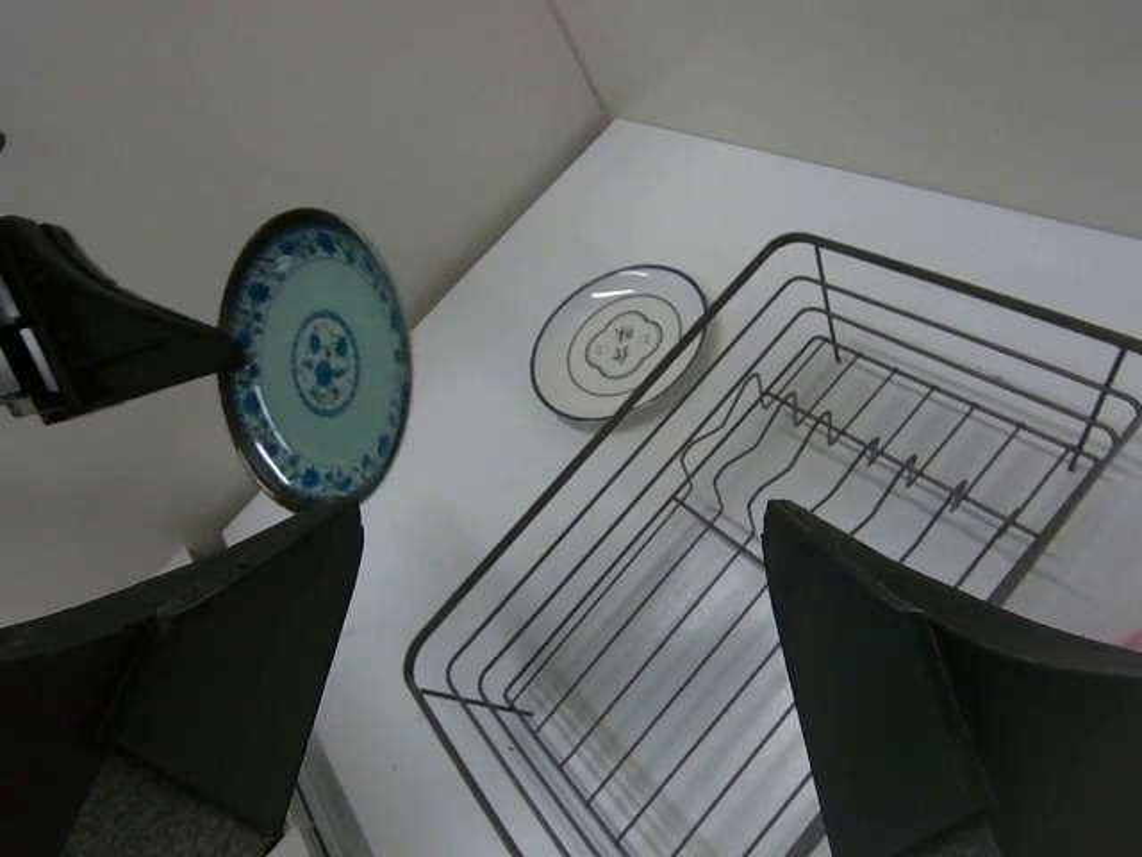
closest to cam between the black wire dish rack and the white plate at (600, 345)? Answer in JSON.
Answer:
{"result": "black wire dish rack"}
